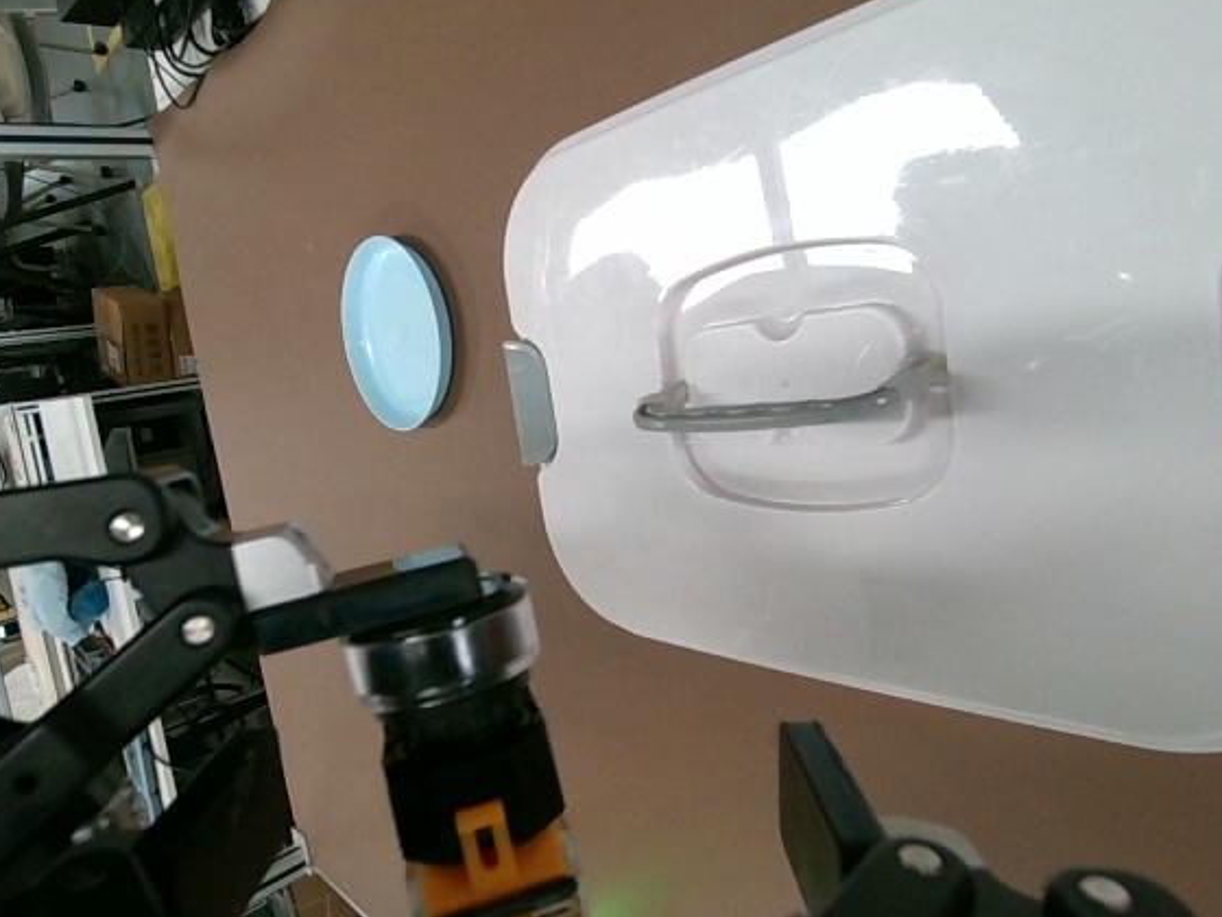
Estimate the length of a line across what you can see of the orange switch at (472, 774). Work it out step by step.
Physical span ≈ 3.0 cm
Opposite edges: (387, 790), (555, 759)
Span in pixels = √((555 − 387)² + (790 − 759)²) = 171 px
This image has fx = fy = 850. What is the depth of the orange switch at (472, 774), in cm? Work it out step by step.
Depth = focal length × physical span / span in pixels = 850 × 3.0 / 171 = 14.9 cm
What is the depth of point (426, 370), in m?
0.775
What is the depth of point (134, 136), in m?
1.285
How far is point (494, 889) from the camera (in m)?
0.149
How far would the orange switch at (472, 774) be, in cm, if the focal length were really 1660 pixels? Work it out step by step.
Depth = focal length × physical span / span in pixels = 1660 × 3.0 / 171 = 29.1 cm
